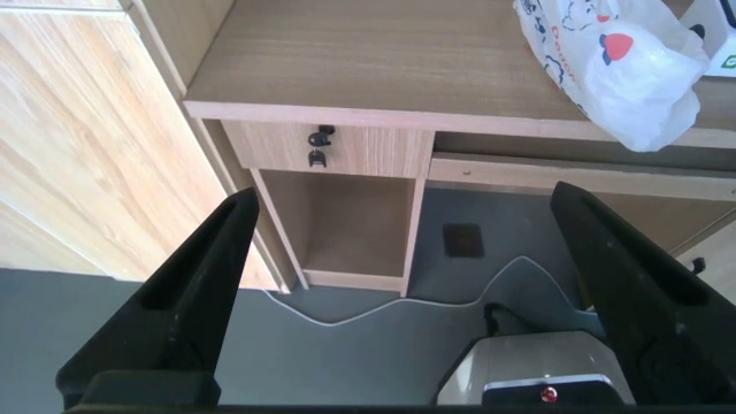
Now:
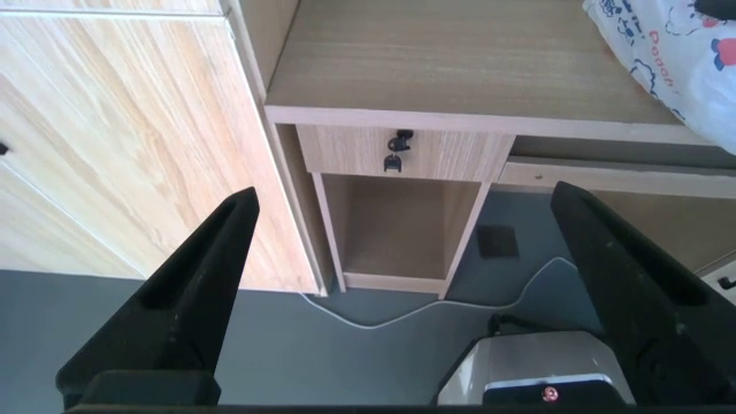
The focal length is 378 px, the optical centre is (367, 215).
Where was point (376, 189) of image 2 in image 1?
[340, 187]
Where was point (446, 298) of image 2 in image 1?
[408, 296]
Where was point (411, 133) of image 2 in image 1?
[332, 129]
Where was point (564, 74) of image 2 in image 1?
[483, 70]
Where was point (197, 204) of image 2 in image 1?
[140, 199]
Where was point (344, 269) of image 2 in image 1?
[303, 266]
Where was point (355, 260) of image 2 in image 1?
[315, 257]
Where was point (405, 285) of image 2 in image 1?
[366, 283]
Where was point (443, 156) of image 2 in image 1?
[369, 152]
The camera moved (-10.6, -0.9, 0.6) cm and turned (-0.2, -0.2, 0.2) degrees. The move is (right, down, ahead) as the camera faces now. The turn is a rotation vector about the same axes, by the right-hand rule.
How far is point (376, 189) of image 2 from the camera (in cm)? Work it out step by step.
Same point in image 1: (340, 187)
Lens distortion: small
Corrected for the turn = (340, 187) rotated by (0.2, 0.2, -0.2) degrees = (341, 186)
Shift in x = 341 - 376 = -35 px
Pixels from centre = 341 - 367 = -26 px
Depth = (focal length × move right - pixels from centre × move ahead) / shift = (378 × (-10.6) - (-26) × 0.6) / (-35) = (-4006.8 - (-15.6)) / (-35) = -3991.2 / (-35) = 114.0 cm
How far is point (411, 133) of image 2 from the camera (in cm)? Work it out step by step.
Same point in image 1: (332, 129)
Lens distortion: small
Corrected for the turn = (332, 129) rotated by (0.2, 0.2, -0.2) degrees = (333, 128)
Shift in x = 333 - 411 = -78 px
Pixels from centre = 333 - 367 = -34 px
Depth = (focal length × move right - pixels from centre × move ahead) / shift = (378 × (-10.6) - (-34) × 0.6) / (-78) = (-4006.8 - (-20.4)) / (-78) = -3986.4 / (-78) = 51.1 cm
